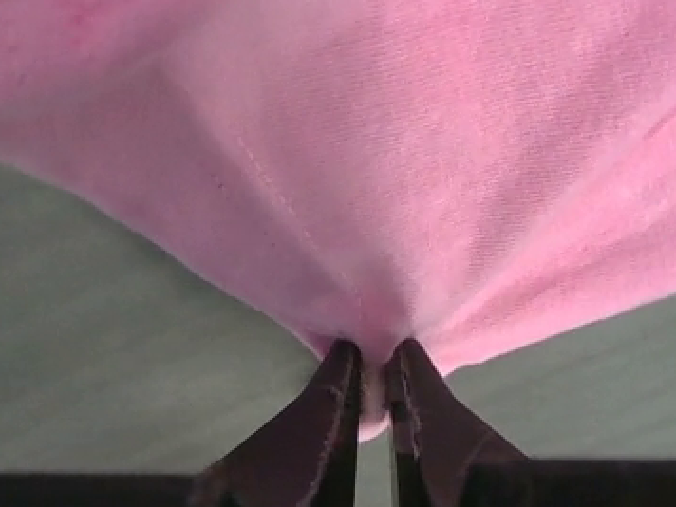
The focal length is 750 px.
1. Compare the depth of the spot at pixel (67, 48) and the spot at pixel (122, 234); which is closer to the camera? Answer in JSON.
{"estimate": "spot at pixel (67, 48)"}
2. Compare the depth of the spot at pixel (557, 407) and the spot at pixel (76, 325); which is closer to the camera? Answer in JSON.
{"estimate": "spot at pixel (76, 325)"}
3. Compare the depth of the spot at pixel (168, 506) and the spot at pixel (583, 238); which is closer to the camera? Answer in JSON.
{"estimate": "spot at pixel (168, 506)"}
